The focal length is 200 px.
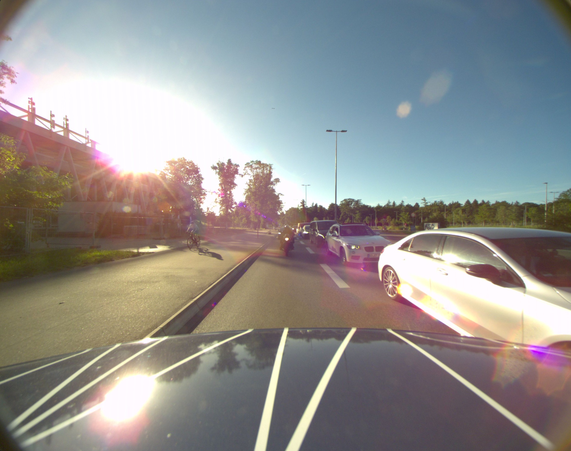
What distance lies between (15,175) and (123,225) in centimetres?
1390

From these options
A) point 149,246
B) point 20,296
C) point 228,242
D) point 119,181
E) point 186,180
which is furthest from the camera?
point 119,181

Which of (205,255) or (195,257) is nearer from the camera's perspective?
(195,257)

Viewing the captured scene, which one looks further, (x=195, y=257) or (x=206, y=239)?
(x=206, y=239)

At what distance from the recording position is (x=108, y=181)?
234 feet

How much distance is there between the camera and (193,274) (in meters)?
6.19

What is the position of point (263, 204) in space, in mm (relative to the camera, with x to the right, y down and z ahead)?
(-6923, -6853, 59173)

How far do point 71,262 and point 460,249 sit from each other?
11.2 meters

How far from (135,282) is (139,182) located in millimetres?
88497

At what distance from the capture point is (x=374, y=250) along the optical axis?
6.58 m

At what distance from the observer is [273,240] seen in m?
23.4

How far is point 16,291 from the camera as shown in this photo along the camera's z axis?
15.2 ft

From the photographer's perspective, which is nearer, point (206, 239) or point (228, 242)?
point (228, 242)

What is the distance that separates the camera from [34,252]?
9.29 meters

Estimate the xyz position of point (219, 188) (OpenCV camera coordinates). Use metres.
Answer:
(-17.59, -10.12, 52.12)

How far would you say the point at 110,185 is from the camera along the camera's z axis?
2907 inches

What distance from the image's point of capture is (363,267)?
7361mm

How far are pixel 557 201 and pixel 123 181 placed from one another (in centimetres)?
9566

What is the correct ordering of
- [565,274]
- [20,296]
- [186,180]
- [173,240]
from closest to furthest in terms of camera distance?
[565,274], [20,296], [173,240], [186,180]

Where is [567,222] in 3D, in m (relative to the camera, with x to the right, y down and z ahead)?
(27.43, -0.51, 19.55)

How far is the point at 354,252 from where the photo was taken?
6.90m

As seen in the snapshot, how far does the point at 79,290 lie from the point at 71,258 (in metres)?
5.15

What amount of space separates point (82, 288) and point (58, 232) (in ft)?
87.1
